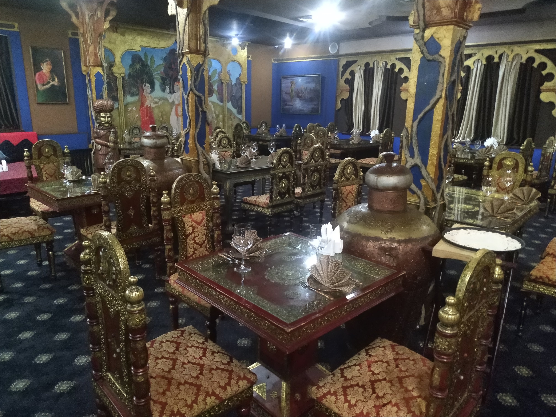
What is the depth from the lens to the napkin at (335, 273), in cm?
165.9
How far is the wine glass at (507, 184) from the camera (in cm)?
325.7
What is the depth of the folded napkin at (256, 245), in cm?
195.2
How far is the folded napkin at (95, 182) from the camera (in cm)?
353.5
